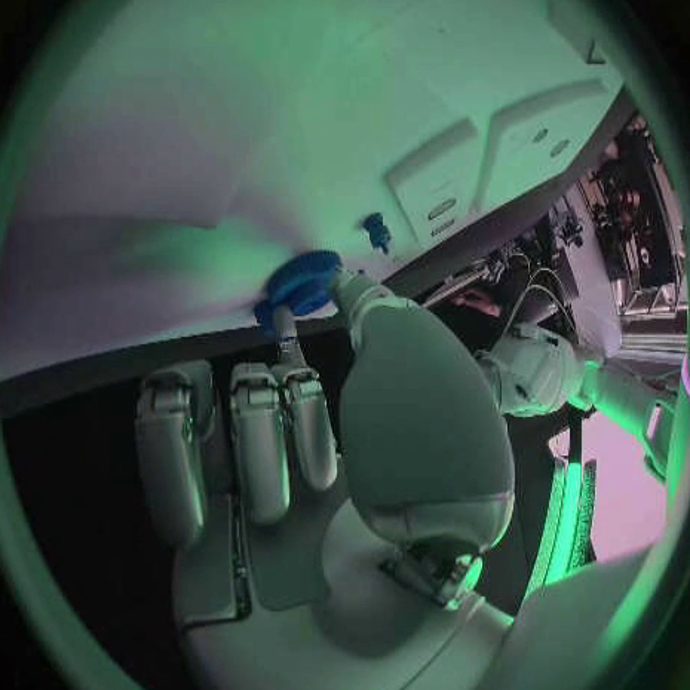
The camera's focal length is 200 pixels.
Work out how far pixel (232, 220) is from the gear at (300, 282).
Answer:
6.7cm
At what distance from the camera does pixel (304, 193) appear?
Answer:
7.7cm
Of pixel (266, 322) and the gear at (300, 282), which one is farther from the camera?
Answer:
pixel (266, 322)
